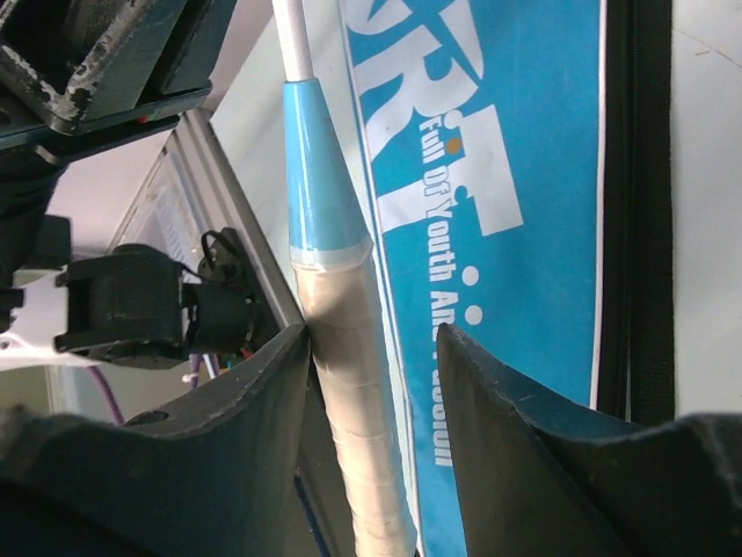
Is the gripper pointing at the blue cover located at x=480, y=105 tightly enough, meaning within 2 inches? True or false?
false
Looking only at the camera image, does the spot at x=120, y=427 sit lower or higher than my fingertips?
lower
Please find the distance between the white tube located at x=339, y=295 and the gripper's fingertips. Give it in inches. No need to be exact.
1 inch
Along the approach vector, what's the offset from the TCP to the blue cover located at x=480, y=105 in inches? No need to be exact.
7 inches
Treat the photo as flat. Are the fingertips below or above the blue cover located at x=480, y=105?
below
